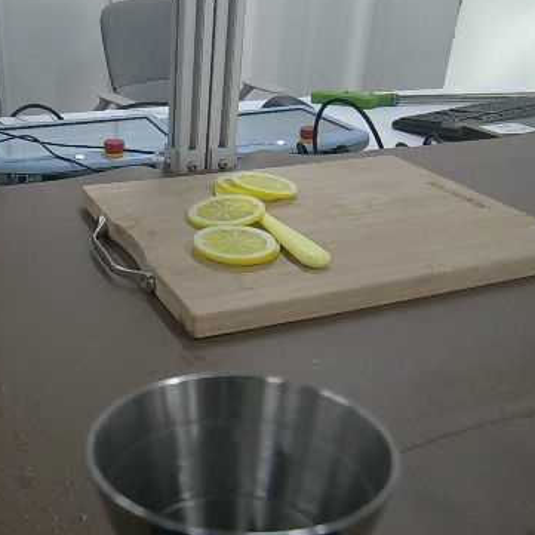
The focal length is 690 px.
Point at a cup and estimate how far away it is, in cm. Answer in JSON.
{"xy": [245, 486], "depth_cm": 18.3}
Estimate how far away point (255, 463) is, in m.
0.18
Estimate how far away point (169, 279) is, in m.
0.44
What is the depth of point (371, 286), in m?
0.44
